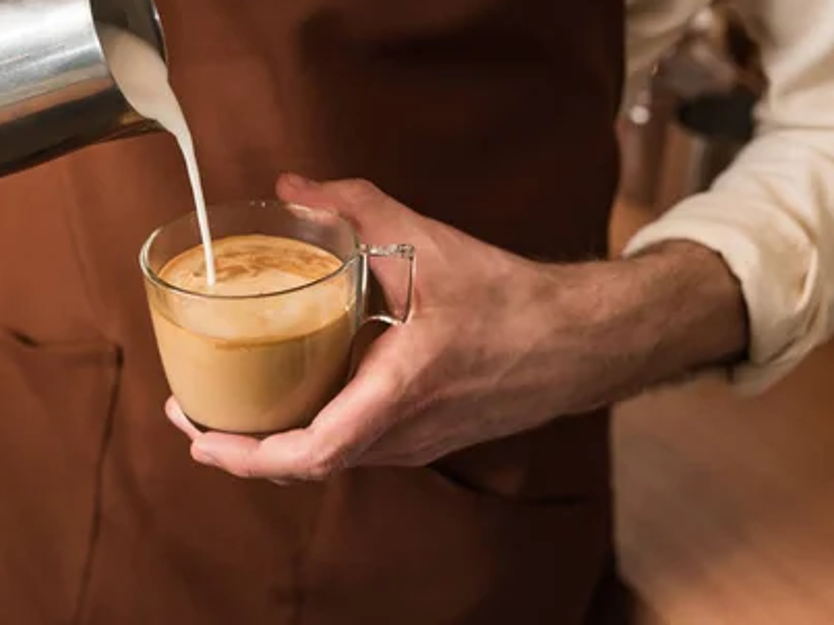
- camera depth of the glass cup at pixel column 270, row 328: 73.0 cm
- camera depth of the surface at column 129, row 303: 85.6 cm
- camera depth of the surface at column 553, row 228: 85.1 cm
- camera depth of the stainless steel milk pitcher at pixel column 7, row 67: 68.5 cm
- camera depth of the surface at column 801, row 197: 82.7 cm
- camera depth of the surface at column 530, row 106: 81.5 cm
